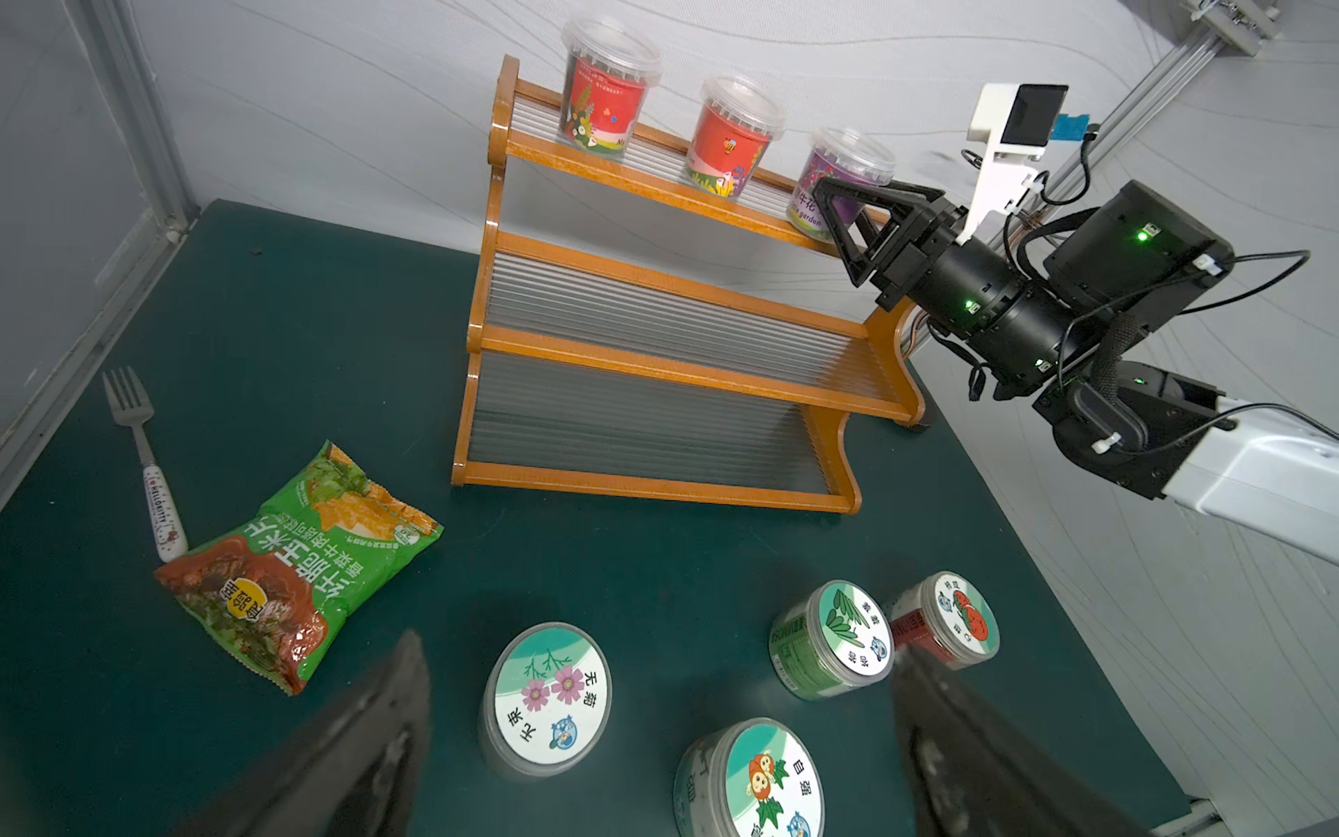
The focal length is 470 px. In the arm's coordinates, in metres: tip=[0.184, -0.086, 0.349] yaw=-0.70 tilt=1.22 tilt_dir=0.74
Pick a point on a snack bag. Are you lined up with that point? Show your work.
Snack bag: at (272, 585)
Going straight down, the gripper lands at: (497, 798)
Error right in the image ≈ -0.181 m
Error up in the image ≈ 0.104 m
Image right, in the arm's axes = (cos(yaw), sin(yaw)) = (cos(-0.70), sin(-0.70)) = (0.765, -0.644)
Image up, in the arm's axes = (-sin(yaw), cos(yaw)) = (0.644, 0.765)
Move = error right · image right + error up · image up = -0.181 · (0.765, -0.644) + 0.104 · (0.644, 0.765) = (-0.071, 0.196) m
New position = tip + move = (0.184, -0.086) + (-0.071, 0.196) = (0.113, 0.110) m
Length of the move = √((-0.071)² + 0.196²) = 0.208 m
Lined up (within 0.02 m)? 0.208 ≥ 0.02, so no
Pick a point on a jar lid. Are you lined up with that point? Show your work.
Jar lid: at (741, 100)
Going straight down, the gripper lands at: (497, 798)
Error right in the image ≈ 0.061 m
Error up in the image ≈ 0.360 m
Image right, in the arm's axes = (cos(yaw), sin(yaw)) = (cos(-0.70), sin(-0.70)) = (0.765, -0.644)
Image up, in the arm's axes = (-sin(yaw), cos(yaw)) = (0.644, 0.765)
Move = error right · image right + error up · image up = 0.061 · (0.765, -0.644) + 0.360 · (0.644, 0.765) = (0.279, 0.236) m
New position = tip + move = (0.184, -0.086) + (0.279, 0.236) = (0.463, 0.150) m
Length of the move = √(0.279² + 0.236²) = 0.365 m
Lined up (within 0.02 m)? 0.365 ≥ 0.02, so no
